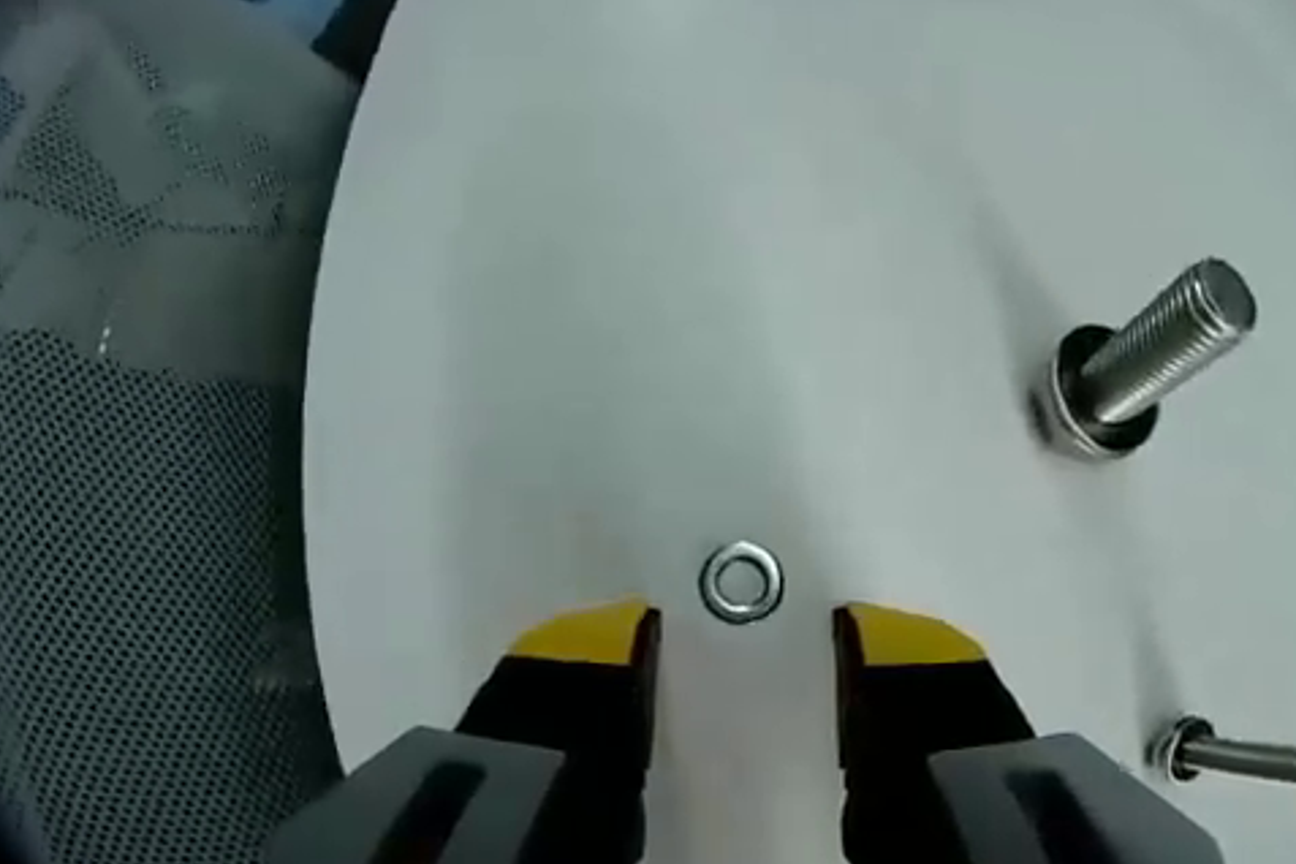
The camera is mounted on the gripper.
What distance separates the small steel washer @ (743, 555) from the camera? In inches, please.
5.1 in
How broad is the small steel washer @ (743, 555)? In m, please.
0.020 m
